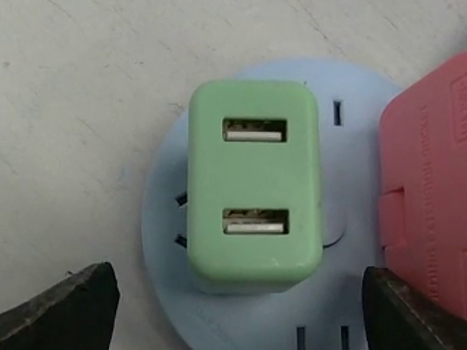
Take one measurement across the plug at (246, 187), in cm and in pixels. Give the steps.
True span: about 2.5 cm
Edges: (188, 187), (320, 187)
Span in the image = 320 - 188 = 132 px
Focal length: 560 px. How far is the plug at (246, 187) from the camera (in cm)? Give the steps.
Depth = focal length * true span / span in the image = 560 * 2.5 / 132 = 10.6 cm
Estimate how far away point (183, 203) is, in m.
0.158
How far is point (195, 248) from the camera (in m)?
0.104
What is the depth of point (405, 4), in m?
0.209
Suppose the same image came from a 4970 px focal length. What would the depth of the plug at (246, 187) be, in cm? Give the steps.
Depth = focal length * true span / span in the image = 4970 * 2.5 / 132 = 94.1 cm
